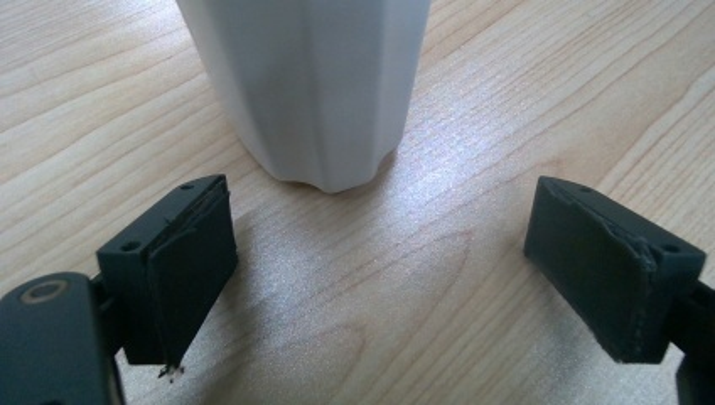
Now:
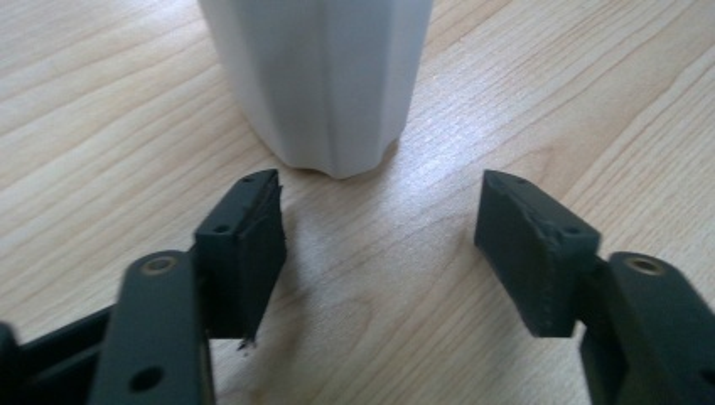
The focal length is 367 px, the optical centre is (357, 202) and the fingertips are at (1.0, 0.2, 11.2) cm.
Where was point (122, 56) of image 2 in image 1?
[106, 63]
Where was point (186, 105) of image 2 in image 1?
[171, 114]
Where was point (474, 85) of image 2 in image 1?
[476, 94]
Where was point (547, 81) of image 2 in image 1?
[553, 91]
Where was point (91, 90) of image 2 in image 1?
[71, 98]
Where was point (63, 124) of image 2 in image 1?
[38, 133]
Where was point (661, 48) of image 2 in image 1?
[673, 56]
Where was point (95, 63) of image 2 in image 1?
[77, 70]
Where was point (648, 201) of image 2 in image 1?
[666, 218]
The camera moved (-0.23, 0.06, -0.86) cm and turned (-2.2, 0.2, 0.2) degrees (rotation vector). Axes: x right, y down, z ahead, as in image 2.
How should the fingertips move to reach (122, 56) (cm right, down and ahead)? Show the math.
Match in image 1: (106, 63)
Lens distortion: small
With the camera's turn undone = (106, 63) rotated by (2.2, -0.2, -0.2) degrees = (100, 47)
Shift in x = 100 - 122 = -22 px
Pixels from centre = 100 - 357 = -257 px
Depth = (focal length * move right - pixels from centre * move ahead) / shift = (367 * (-0.23) - (-257) * (-0.86)) / (-22) = (-84.41 - 221.02) / (-22) = -305.43 / (-22) = 13.9 cm
Right of the camera = (x - centre x) * depth / focal length = (122 - 357) * 13.9 / 367 = -8.9 cm
Down from the camera = (y - centre y) * depth / focal length = (56 - 202) * 13.9 / 367 = -5.5 cm
From the fingertips = (right, down, depth) - fingertips = (-8.9, -5.5, 13.9) - (1.0, 0.2, 11.2) = (-9.9, -5.7, 2.7) cm
Is that point where the fingertips would close? no
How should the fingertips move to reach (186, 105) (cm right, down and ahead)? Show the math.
Match in image 1: (171, 114)
Lens distortion: small
With the camera's turn undone = (171, 114) rotated by (2.2, -0.2, -0.2) degrees = (167, 99)
Shift in x = 167 - 186 = -19 px
Pixels from centre = 167 - 357 = -190 px
Depth = (focal length * move right - pixels from centre * move ahead) / shift = (367 * (-0.23) - (-190) * (-0.86)) / (-19) = (-84.41 - 163.4) / (-19) = -247.81 / (-19) = 13.0 cm
Right of the camera = (x - centre x) * depth / focal length = (186 - 357) * 13.0 / 367 = -6.1 cm
Down from the camera = (y - centre y) * depth / focal length = (105 - 202) * 13.0 / 367 = -3.4 cm
From the fingertips = (right, down, depth) - fingertips = (-6.1, -3.4, 13.0) - (1.0, 0.2, 11.2) = (-7.1, -3.6, 1.8) cm
Is that point where the fingertips would close? no
